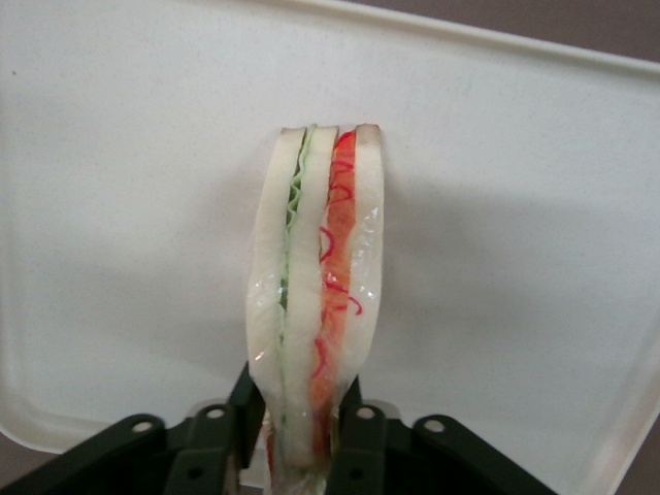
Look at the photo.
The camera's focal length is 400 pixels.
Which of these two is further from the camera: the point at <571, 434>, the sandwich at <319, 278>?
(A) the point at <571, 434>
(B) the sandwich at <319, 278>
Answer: (A) the point at <571, 434>
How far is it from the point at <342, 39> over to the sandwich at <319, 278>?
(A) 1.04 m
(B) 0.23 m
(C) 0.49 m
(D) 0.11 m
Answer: (D) 0.11 m
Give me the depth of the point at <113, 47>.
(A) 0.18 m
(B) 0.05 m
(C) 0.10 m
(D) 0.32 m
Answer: (A) 0.18 m
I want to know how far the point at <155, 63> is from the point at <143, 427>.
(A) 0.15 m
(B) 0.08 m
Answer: (A) 0.15 m
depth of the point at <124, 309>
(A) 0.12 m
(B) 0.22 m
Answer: (B) 0.22 m
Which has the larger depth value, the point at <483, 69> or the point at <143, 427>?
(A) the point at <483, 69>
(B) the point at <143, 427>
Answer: (A) the point at <483, 69>
